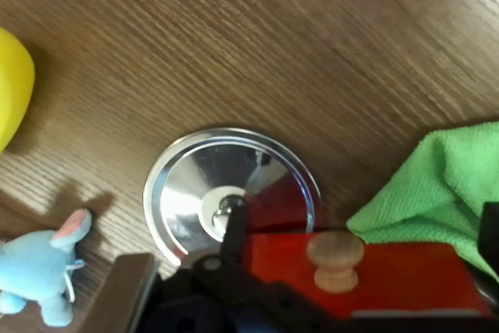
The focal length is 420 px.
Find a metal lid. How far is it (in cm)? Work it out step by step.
Position in the image: (223, 165)
Edges: (144, 209), (306, 168)
Apparent size = √((306 − 144)² + (209 − 168)²) = 167 px
Actual size ≈ 9.5 cm
Distance from the camera = focal length × actual size ÷ apparent size = 420 × 9.5 ÷ 167 = 23.9 cm
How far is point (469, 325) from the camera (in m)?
0.09
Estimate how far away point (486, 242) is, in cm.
15.8
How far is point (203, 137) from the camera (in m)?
0.22
